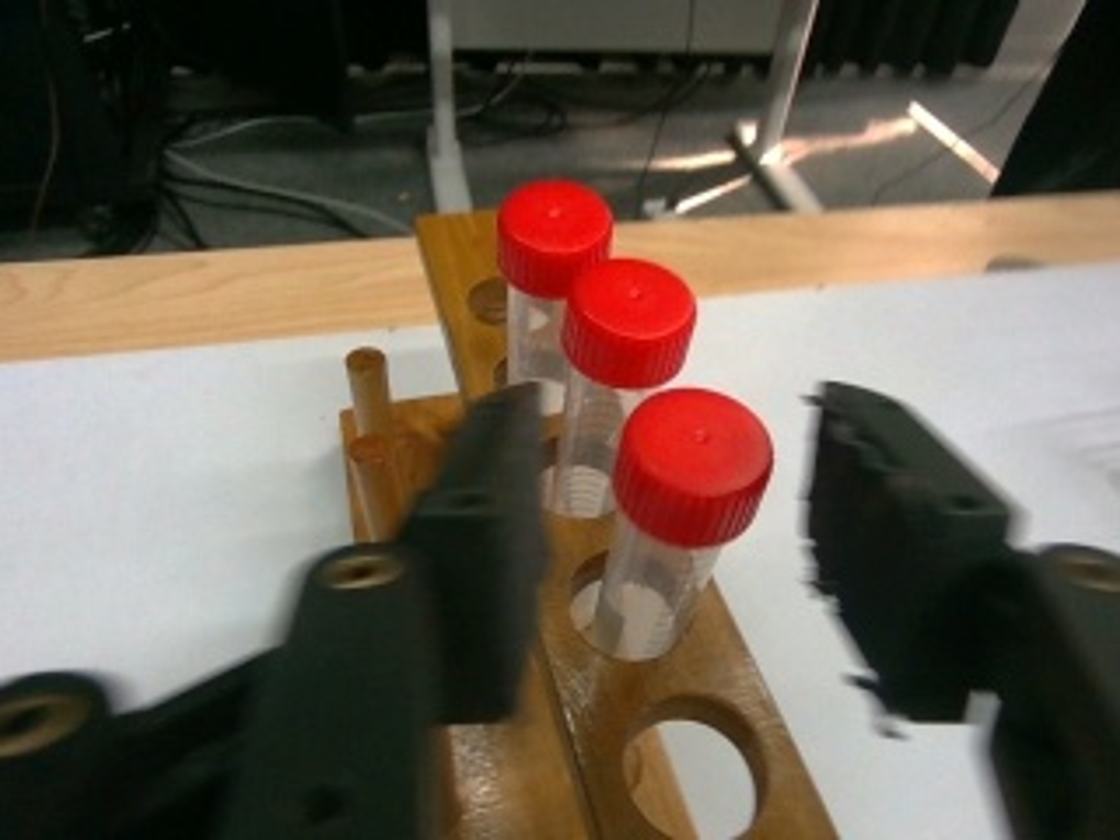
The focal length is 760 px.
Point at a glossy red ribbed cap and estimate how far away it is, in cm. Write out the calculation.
Position in the image: (694, 463)
Endpoints: (662, 540), (720, 394)
Size in pixels = sqrt((720 - 662)**2 + (540 - 394)**2) = 157 px
Real size ~ 1.8 cm
Distance = focal length * real size / size in pixels = 760 * 1.8 / 157 = 8.7 cm
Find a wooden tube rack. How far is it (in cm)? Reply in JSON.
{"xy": [544, 778], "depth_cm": 18.0}
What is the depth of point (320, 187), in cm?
154.4
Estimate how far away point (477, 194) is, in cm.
156.5
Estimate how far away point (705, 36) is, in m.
1.600
